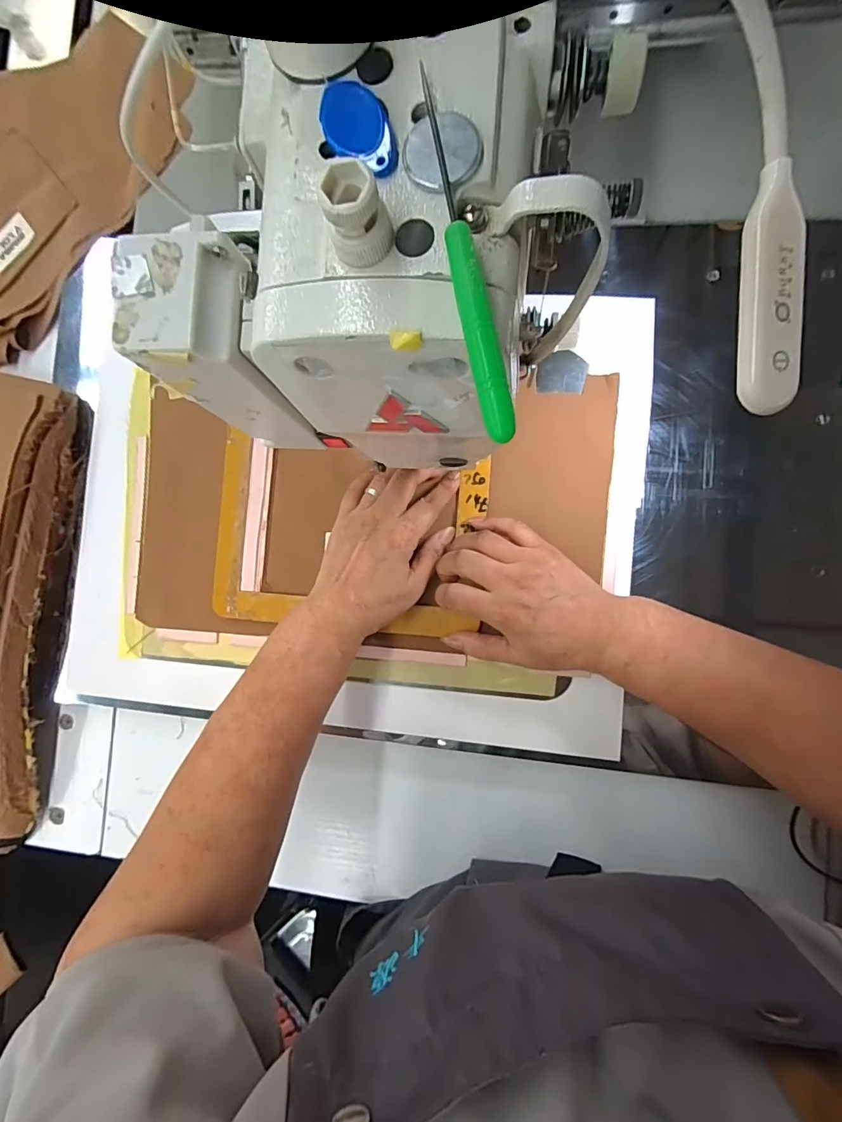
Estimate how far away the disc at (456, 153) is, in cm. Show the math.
Opposite edges: (401, 152), (483, 152)
Physical span ~ 2.6 cm
Span in the image = 483 - 401 = 82 px
Focal length ~ 470 px
Depth = focal length * physical span / span in the image = 470 * 2.6 / 82 = 14.9 cm
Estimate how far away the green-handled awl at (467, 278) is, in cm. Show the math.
Opposite edges: (421, 70), (508, 443)
Physical span ~ 11.5 cm
Span in the image = sqrt((508 - 421)**2 + (443 - 70)**2) = 383 px
Depth = focal length * physical span / span in the image = 470 * 11.5 / 383 = 14.1 cm
